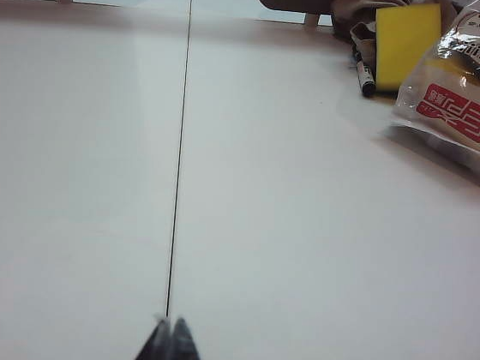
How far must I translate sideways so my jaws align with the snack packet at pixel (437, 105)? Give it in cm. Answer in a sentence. It comes to 21.1 centimeters to the right.
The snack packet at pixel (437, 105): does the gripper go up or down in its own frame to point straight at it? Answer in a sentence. It's down.
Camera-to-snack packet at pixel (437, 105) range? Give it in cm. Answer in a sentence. It's about 35.9 centimeters away.
